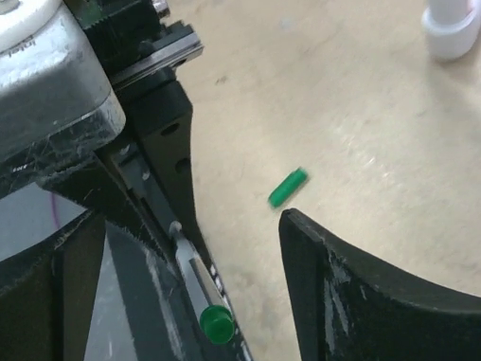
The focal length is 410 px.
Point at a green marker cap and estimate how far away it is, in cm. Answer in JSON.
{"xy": [215, 320], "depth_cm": 12.7}
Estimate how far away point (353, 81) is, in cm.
37.0
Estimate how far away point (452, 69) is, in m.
0.326
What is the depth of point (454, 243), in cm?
29.0
